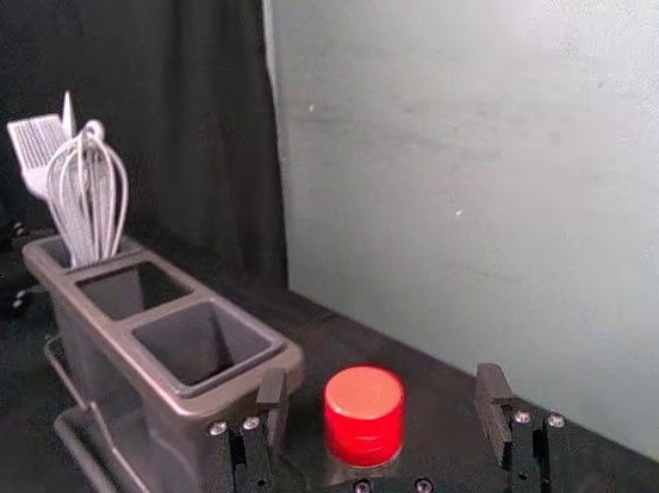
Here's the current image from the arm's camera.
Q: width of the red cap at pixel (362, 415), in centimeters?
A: 2.9 cm
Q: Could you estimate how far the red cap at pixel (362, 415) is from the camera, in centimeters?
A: It's about 16.0 cm away.
